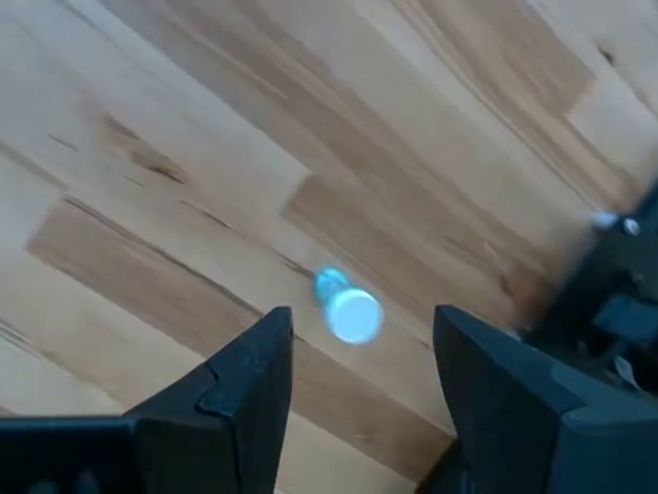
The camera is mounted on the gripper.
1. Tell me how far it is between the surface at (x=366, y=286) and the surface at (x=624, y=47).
approximately 23.6 centimeters
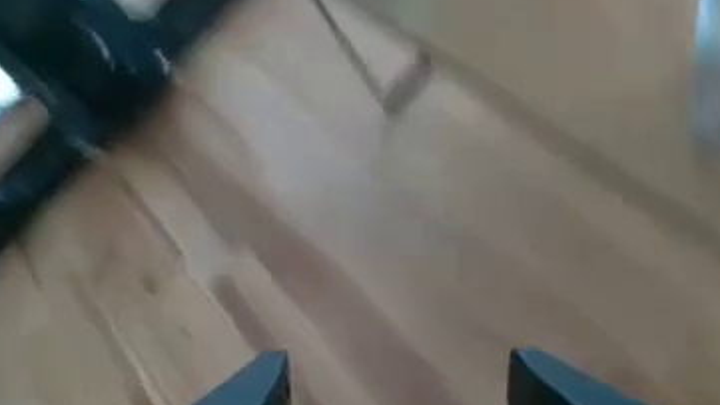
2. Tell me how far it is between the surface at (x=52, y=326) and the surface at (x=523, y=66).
approximately 46.4 centimeters
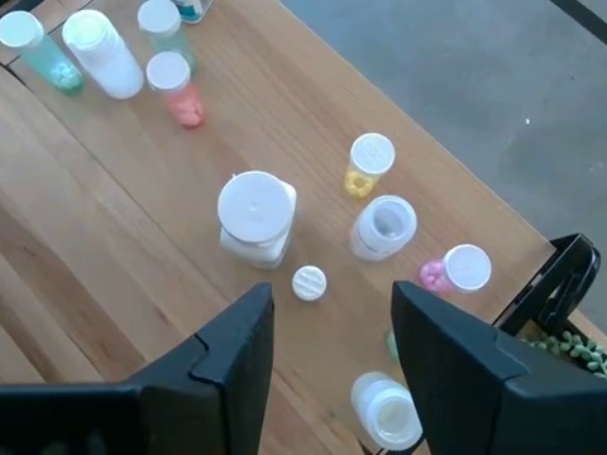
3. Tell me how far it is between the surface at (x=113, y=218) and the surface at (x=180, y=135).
approximately 18.8 centimeters
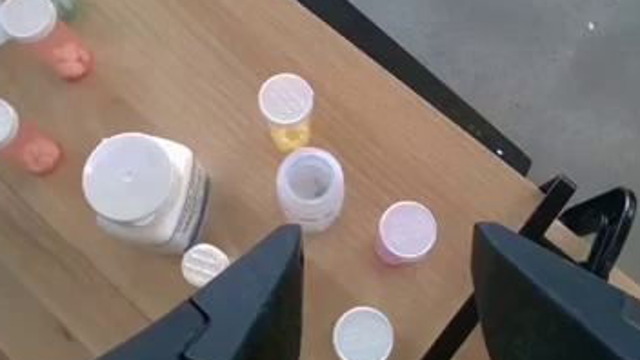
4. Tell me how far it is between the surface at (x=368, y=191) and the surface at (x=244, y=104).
approximately 9.0 centimeters
